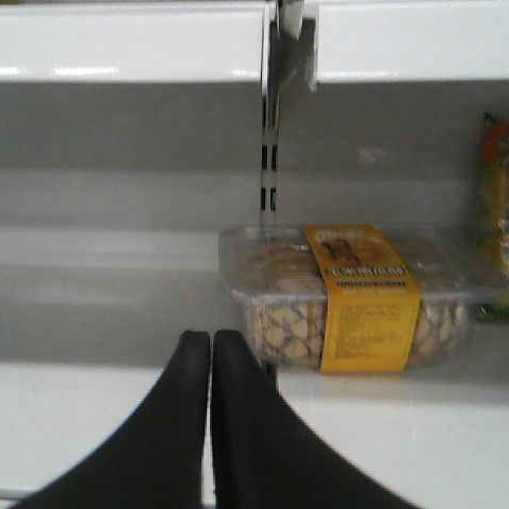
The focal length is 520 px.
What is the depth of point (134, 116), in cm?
60.0
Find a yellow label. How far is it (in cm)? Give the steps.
Pixel: (374, 296)
Edge pixels: (328, 301), (418, 290)
Span in pixels = √((418 - 328)² + (301 - 290)²) = 91 px
Actual span ≈ 7.2 cm
Depth = focal length × actual span / span in pixels = 520 × 7.2 / 91 = 41.1 cm
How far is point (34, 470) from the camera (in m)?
0.377
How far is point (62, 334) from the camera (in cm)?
53.9
